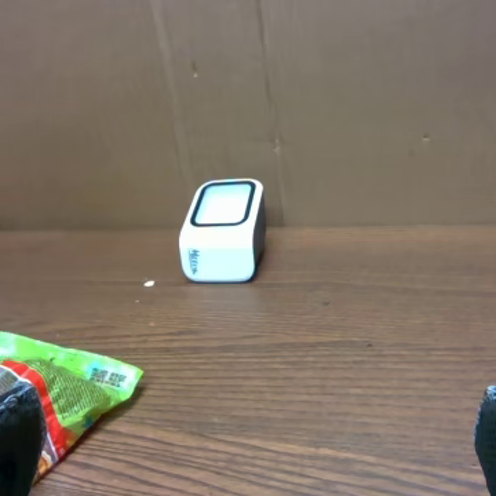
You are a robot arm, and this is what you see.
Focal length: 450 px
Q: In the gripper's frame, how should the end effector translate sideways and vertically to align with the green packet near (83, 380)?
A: left by 141 mm, down by 175 mm
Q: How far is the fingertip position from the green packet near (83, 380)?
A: approximately 306 mm
